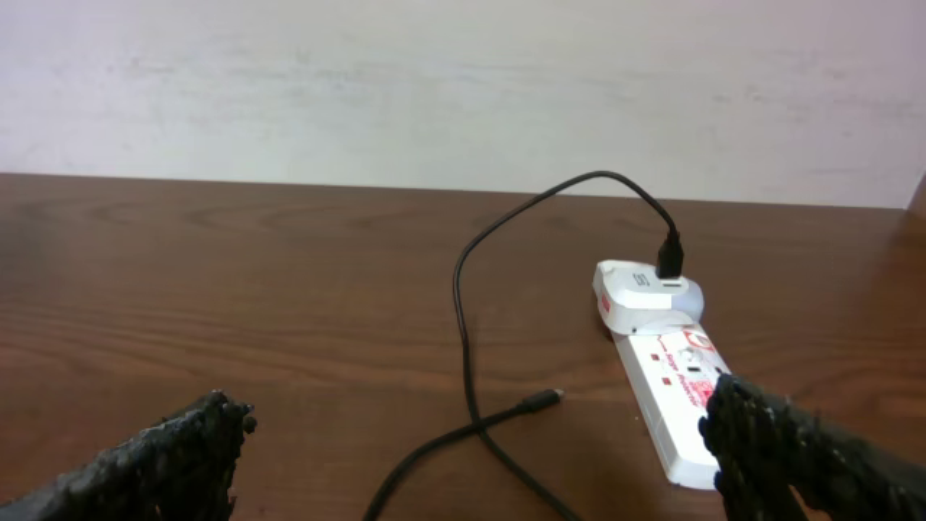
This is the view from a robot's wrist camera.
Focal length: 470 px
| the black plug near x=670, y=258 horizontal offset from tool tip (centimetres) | right 15.1 |
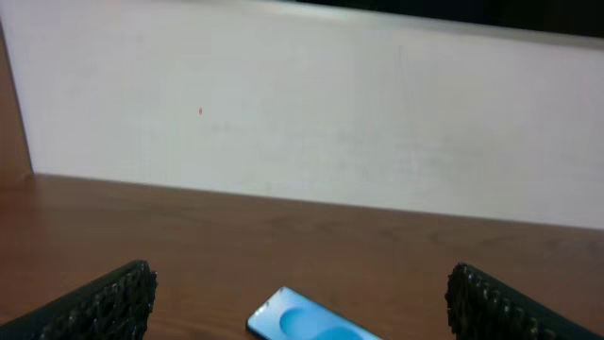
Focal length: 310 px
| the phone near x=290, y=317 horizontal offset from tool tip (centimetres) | left 1.5 |
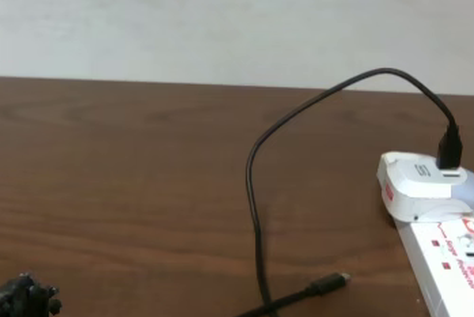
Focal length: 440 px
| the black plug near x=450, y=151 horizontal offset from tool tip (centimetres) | right 15.1 |
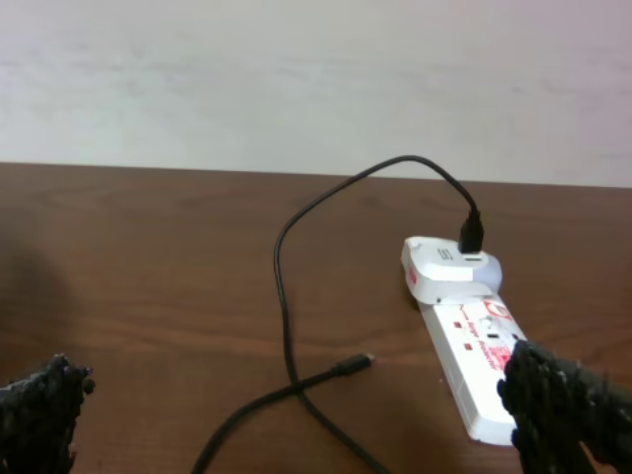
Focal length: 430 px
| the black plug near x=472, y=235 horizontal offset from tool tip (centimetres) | right 15.1 |
